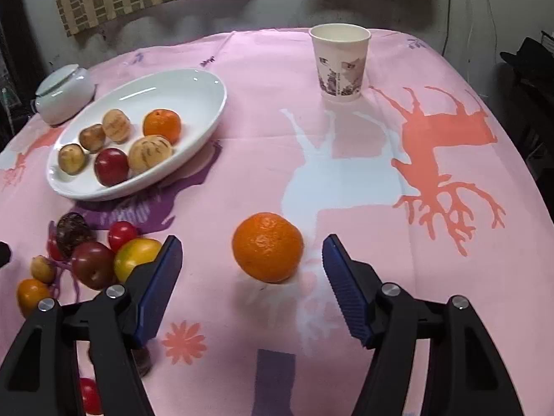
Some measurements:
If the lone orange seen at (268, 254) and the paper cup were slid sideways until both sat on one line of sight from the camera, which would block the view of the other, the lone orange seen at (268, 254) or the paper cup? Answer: The lone orange.
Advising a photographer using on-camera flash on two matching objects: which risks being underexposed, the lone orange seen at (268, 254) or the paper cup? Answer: The paper cup.
